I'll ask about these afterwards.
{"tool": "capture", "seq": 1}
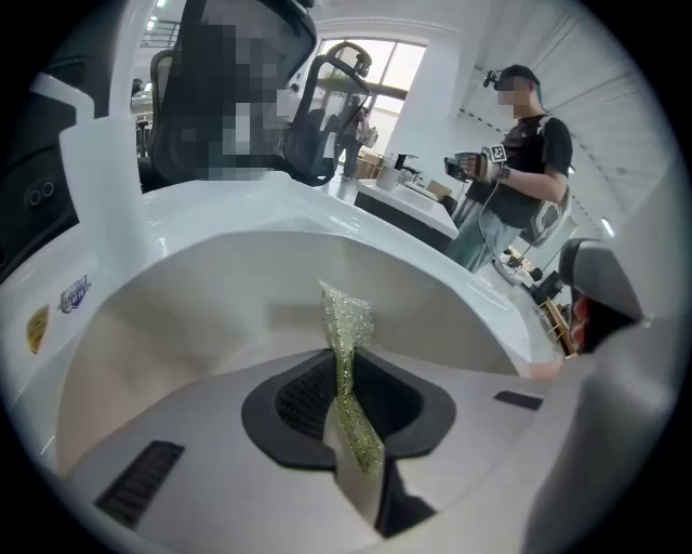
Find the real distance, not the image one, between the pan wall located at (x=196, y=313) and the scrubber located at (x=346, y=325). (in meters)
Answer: 0.12
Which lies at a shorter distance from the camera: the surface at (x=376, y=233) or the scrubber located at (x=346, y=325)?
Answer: scrubber located at (x=346, y=325)
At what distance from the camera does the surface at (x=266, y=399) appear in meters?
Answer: 0.05
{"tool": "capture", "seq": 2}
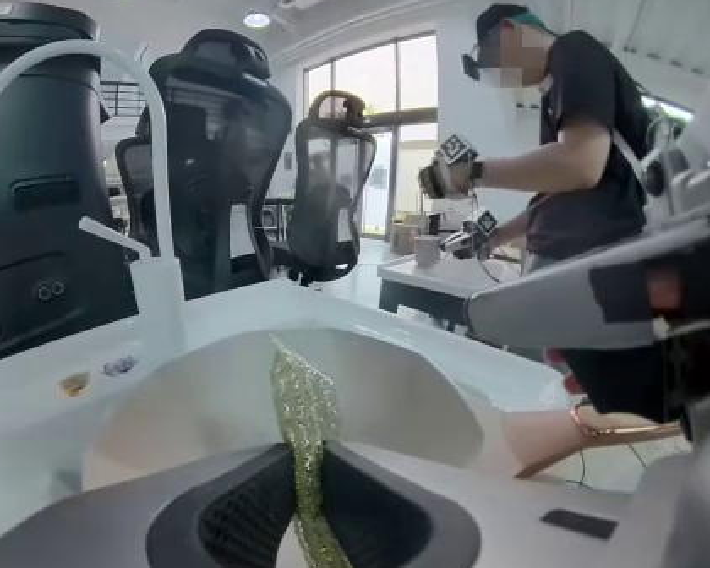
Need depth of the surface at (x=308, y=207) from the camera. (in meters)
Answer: 1.10
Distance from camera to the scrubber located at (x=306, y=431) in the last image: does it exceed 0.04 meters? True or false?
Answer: true
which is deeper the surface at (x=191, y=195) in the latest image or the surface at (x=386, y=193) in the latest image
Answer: surface at (x=386, y=193) in the latest image
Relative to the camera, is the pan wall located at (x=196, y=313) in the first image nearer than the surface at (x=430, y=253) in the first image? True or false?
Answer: true
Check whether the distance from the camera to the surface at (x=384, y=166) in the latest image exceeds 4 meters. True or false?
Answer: true
